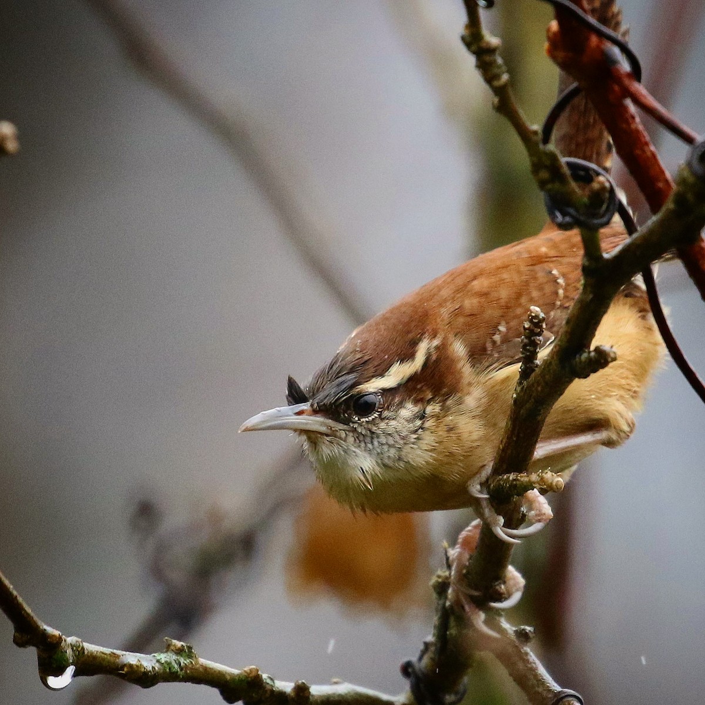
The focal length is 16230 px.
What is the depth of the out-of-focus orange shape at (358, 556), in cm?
326.8
